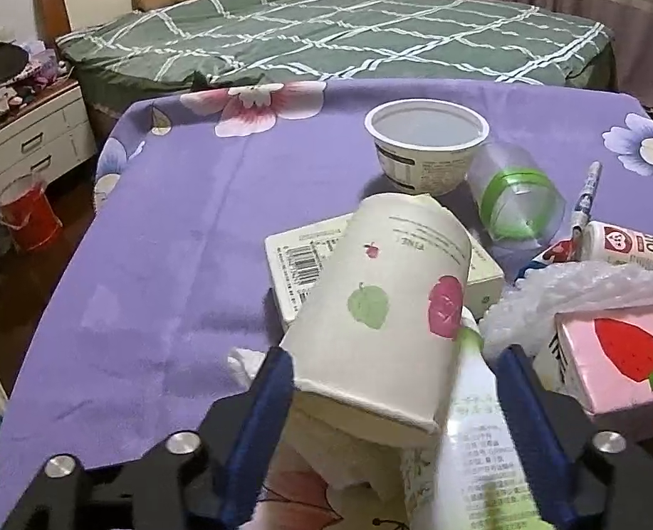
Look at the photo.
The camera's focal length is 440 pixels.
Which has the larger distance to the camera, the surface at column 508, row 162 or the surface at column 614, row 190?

surface at column 614, row 190

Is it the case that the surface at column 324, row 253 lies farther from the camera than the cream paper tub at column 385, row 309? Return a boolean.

true

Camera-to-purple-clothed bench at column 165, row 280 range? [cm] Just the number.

28.2

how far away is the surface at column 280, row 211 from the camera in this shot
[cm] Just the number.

32.8

